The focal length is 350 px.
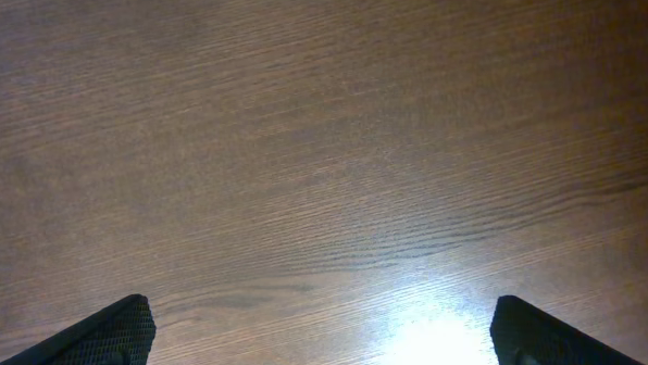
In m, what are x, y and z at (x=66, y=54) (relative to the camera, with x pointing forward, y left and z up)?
(0.269, 0.199, 0.099)

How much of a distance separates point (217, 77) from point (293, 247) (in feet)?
0.49

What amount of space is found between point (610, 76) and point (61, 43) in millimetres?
455

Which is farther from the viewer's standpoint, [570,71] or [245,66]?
[570,71]

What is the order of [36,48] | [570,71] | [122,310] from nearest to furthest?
[122,310]
[36,48]
[570,71]

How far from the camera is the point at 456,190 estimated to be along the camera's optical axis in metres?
0.30

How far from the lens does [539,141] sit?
1.008 feet

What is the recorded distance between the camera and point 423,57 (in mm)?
293

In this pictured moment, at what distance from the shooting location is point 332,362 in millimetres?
307

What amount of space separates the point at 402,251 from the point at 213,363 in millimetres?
188

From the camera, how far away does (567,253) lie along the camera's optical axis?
0.32 metres

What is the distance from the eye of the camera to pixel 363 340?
308 mm

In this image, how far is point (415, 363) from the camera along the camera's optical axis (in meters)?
0.31

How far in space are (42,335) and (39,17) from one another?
0.25m

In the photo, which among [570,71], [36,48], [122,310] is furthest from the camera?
[570,71]

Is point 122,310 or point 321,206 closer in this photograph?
point 122,310

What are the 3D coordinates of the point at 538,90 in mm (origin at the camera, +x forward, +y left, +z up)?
(303, -185, 79)

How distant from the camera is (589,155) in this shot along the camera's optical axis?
0.31m

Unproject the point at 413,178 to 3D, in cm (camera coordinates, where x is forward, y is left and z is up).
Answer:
(30.0, -7.6, 0.3)

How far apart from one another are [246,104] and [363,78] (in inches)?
3.85

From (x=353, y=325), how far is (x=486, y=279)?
12.5 cm

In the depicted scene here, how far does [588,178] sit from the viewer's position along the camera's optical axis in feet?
1.03

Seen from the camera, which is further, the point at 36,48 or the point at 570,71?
the point at 570,71
